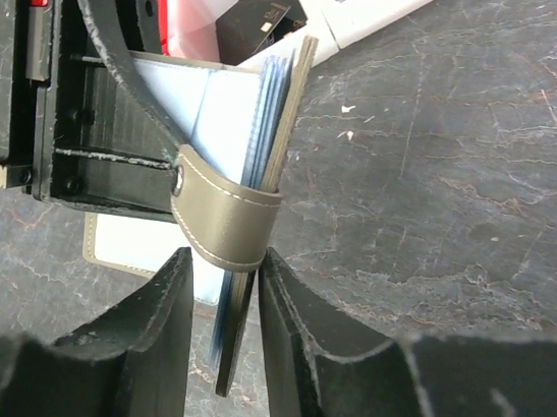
Point [66, 325] — depth, in cm?
38.6 cm

Can you tell how far point [146, 197] is from the camera, in cm?
17.7 cm

point [335, 318] vs point [413, 320], which is further away
point [413, 320]

Tell me the distance between the camera and point [232, 136]. Measure in cm.
12.9 cm

